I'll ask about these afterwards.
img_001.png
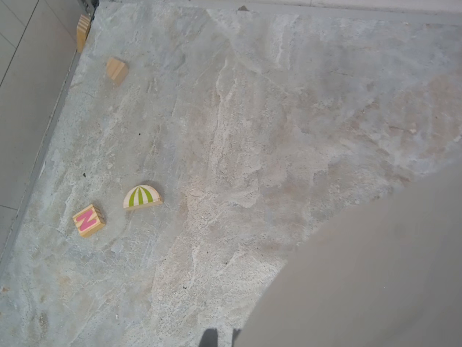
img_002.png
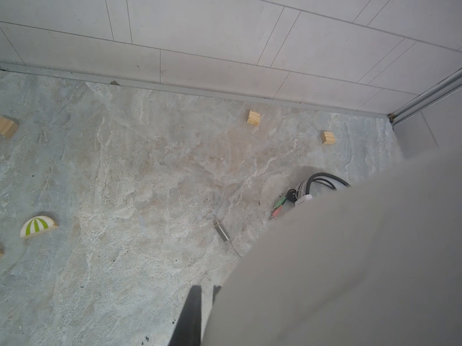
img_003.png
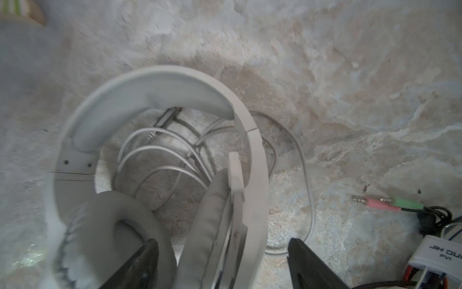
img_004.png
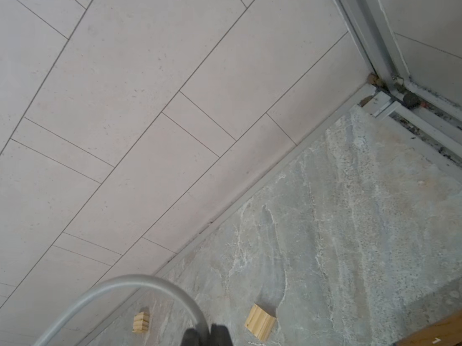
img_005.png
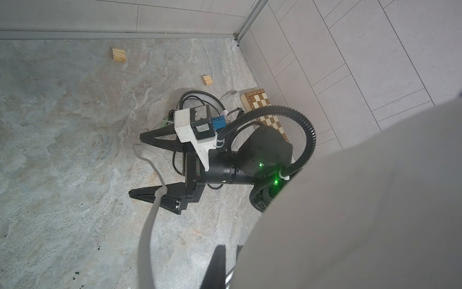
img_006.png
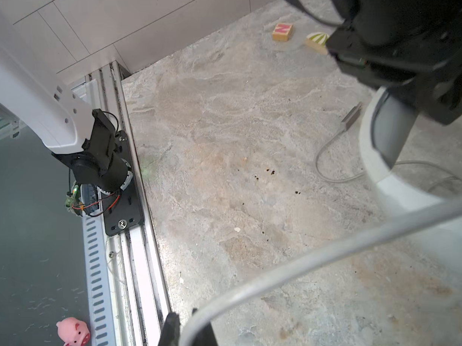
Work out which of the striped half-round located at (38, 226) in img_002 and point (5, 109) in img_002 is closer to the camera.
The striped half-round located at (38, 226) in img_002
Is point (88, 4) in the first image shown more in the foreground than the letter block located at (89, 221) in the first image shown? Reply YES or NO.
NO
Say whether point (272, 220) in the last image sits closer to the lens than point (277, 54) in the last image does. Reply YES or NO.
YES
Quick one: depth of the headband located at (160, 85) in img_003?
14.2 centimetres
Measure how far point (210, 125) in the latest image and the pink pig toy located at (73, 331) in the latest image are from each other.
38.0 centimetres
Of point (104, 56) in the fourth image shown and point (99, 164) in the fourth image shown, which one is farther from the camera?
Point (99, 164) in the fourth image shown
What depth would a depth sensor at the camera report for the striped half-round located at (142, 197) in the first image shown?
31.8 centimetres
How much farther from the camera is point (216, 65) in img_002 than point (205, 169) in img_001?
15.2 centimetres
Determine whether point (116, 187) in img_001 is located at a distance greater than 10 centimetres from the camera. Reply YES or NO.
YES
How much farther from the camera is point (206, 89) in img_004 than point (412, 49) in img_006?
21.7 centimetres
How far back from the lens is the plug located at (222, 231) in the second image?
39.9 centimetres
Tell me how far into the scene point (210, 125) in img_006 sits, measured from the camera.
47.6 centimetres
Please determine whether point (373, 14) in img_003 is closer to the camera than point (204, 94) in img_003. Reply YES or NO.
NO
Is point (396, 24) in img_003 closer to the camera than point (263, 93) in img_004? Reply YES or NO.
YES
